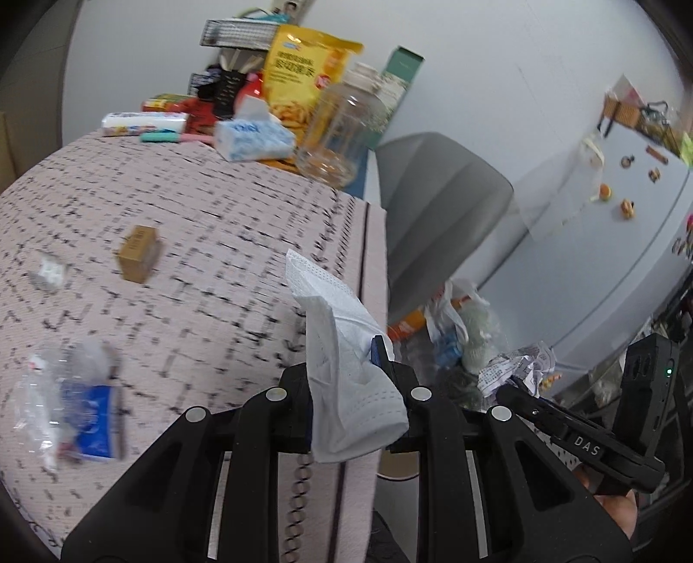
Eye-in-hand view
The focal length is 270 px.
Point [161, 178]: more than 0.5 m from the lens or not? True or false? False.
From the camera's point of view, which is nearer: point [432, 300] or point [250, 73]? Point [250, 73].
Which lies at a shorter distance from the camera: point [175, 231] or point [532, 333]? Point [175, 231].
